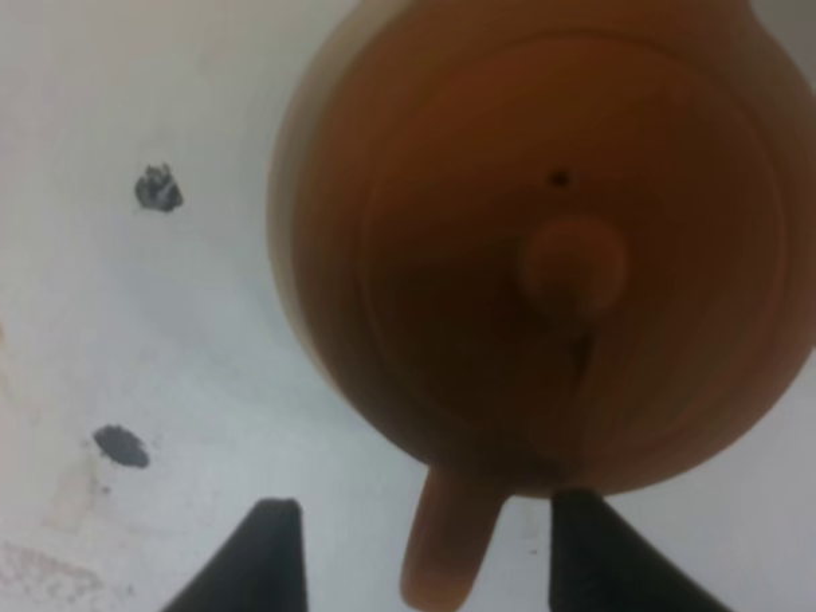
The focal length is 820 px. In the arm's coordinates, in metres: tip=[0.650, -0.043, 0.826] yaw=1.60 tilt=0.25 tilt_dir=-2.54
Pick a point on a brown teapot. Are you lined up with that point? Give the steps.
Brown teapot: pixel (534, 257)
Spot straight below the gripper: (412, 498)
Offset right in the picture ~ 0.017 m
Offset up in the picture ~ 0.042 m
Picture right, in the arm's axes = (cos(yaw), sin(yaw)) = (cos(1.60), sin(1.60)) = (-0.029, 1.000)
Picture up, in the arm's axes = (-sin(yaw), cos(yaw)) = (-1.000, -0.029)
Move = offset right * picture right + offset up * picture up = 0.017 * (-0.029, 1.000) + 0.042 * (-1.000, -0.029) = (-0.042, 0.016) m
New position = tip + move = (0.650, -0.043) + (-0.042, 0.016) = (0.608, -0.027) m
Length of the move = sqrt((-0.042)**2 + 0.016**2) = 0.045 m
Lined up (within 0.02 m)? 0.045 >= 0.02, so no
